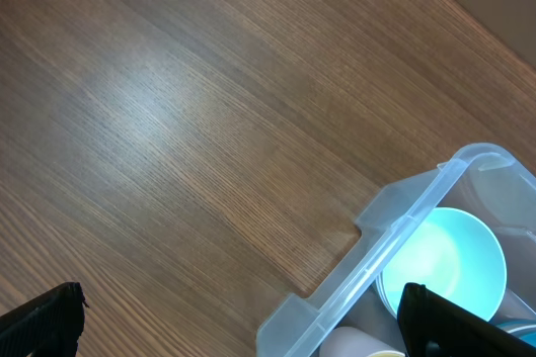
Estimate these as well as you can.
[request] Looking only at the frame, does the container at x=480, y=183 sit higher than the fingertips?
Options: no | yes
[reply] yes
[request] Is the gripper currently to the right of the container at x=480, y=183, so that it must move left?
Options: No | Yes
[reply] No
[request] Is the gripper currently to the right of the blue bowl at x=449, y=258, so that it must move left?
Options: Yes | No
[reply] No
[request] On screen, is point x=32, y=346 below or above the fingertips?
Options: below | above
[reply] below
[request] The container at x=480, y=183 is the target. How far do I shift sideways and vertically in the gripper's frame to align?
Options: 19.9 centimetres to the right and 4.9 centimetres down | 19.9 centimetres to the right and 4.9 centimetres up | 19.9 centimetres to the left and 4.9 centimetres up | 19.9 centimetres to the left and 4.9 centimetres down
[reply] 19.9 centimetres to the right and 4.9 centimetres down
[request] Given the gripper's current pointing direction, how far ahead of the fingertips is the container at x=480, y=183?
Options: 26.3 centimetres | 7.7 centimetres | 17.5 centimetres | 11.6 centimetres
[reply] 17.5 centimetres
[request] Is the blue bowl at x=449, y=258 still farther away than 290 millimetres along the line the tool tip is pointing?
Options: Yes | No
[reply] No
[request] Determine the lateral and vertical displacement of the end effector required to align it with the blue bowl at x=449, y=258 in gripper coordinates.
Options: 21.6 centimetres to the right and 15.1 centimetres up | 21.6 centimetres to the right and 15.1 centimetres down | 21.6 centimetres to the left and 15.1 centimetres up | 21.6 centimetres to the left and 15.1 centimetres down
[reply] 21.6 centimetres to the right and 15.1 centimetres down
